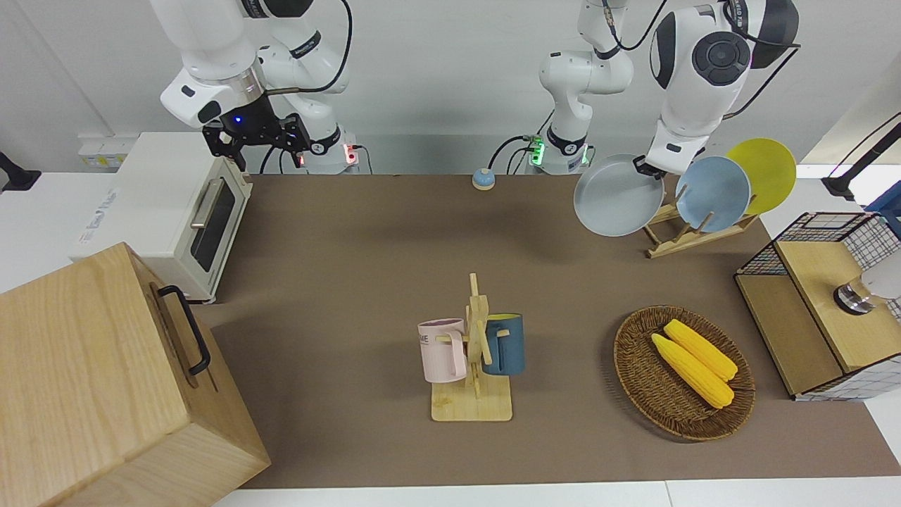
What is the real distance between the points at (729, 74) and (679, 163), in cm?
15.7
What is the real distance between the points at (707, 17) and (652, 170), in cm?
29.2
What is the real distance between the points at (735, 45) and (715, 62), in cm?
3.1
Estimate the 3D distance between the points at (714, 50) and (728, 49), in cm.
1.7
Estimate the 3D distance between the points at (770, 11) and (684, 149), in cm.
20.1
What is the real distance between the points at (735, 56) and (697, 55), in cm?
4.4
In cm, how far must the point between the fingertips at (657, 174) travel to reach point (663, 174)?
2.4
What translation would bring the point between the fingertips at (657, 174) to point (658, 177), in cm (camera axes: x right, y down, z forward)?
-0.8, 0.8, -2.1
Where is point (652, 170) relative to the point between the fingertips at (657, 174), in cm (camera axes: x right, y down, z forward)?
-3.5, 0.1, -5.2
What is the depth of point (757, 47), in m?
0.606
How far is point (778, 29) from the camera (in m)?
0.588
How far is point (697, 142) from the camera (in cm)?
67.6
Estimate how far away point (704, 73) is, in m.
0.562
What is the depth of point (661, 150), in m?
0.693
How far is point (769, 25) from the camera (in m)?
0.589
